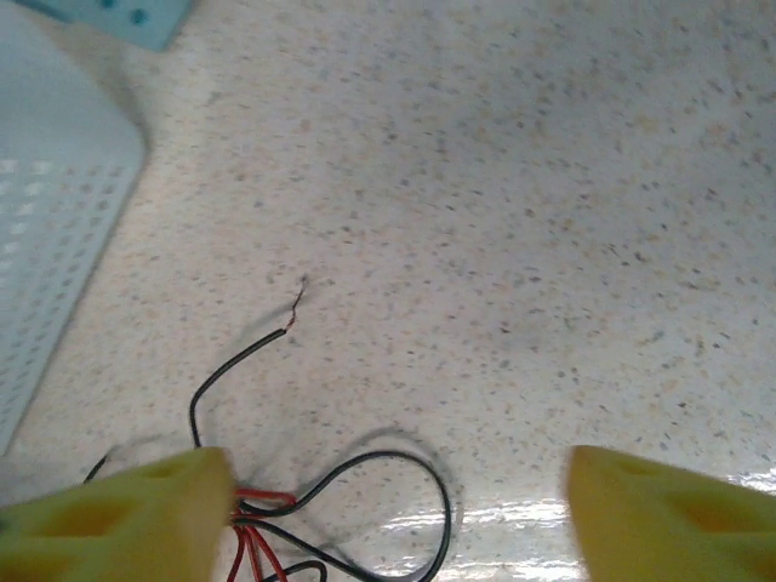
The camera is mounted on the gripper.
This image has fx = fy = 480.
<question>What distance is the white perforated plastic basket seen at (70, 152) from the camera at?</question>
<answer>206 mm</answer>
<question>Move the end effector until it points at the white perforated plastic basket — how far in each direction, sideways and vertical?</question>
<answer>left by 142 mm and up by 38 mm</answer>
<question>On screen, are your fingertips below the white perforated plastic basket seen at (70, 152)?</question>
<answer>yes</answer>
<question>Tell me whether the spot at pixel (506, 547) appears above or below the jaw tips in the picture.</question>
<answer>below</answer>
